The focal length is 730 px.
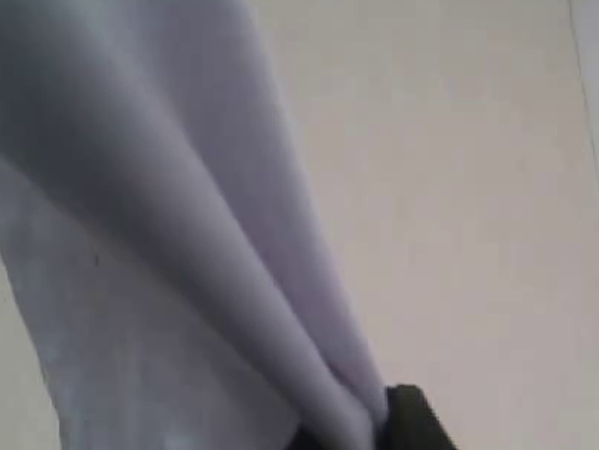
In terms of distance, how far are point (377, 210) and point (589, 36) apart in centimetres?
26.4

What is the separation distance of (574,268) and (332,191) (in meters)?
0.270

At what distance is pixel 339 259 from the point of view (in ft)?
1.708

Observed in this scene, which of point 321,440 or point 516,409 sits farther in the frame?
point 516,409

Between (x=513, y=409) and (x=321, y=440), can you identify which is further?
(x=513, y=409)

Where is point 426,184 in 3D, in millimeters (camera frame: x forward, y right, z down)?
(564, 99, -32)

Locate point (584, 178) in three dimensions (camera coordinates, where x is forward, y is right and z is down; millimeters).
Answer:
(662, 266, -44)

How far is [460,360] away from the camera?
22.58 inches

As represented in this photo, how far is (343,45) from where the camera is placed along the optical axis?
20.81 inches

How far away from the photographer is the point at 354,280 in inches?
20.74

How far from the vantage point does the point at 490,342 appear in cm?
59.1

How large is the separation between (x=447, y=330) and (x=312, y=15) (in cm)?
25.9

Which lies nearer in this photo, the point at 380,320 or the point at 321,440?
the point at 321,440

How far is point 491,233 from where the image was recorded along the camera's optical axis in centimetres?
59.8

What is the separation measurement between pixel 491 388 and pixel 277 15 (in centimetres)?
33.8

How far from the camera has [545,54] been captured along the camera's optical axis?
2.105 feet

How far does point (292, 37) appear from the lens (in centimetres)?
50.7
